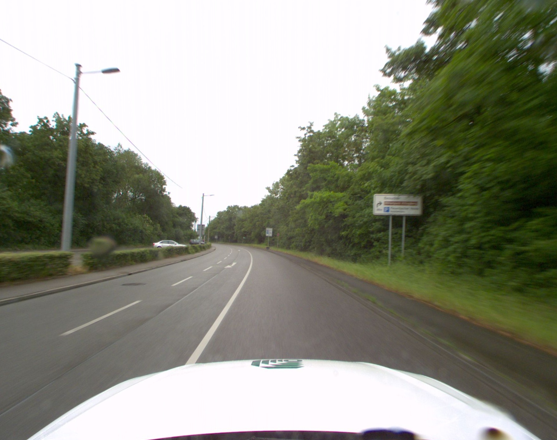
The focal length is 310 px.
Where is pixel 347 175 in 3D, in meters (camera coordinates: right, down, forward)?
(4.78, -3.03, 22.05)

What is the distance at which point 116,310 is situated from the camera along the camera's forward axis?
269 inches

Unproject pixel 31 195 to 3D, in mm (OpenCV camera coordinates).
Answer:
(-34022, -3259, 42486)

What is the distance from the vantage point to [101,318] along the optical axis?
6.19 m

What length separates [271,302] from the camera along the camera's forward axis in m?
7.78

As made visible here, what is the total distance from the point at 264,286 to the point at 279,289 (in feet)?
3.03

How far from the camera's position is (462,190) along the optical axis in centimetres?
1134

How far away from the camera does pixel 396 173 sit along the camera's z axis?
17.9 metres

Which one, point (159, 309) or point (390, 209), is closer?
point (159, 309)

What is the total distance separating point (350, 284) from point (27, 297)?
9.47 meters

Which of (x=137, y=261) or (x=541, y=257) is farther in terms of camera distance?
(x=137, y=261)

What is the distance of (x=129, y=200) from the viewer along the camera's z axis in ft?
221

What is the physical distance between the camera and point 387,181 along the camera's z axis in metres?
17.6

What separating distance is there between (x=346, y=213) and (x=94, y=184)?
35.8 metres

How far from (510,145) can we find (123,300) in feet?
31.5

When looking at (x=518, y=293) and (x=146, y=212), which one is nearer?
(x=518, y=293)

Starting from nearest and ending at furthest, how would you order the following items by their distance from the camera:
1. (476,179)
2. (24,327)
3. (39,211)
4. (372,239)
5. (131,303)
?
(24,327)
(131,303)
(476,179)
(372,239)
(39,211)

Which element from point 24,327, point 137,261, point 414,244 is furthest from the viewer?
point 137,261

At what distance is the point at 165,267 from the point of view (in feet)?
64.3

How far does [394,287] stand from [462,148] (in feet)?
13.7

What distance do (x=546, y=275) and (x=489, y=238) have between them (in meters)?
1.57

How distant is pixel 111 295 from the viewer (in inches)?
354

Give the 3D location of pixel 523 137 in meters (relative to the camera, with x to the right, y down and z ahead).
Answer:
(4.14, -1.36, 5.46)
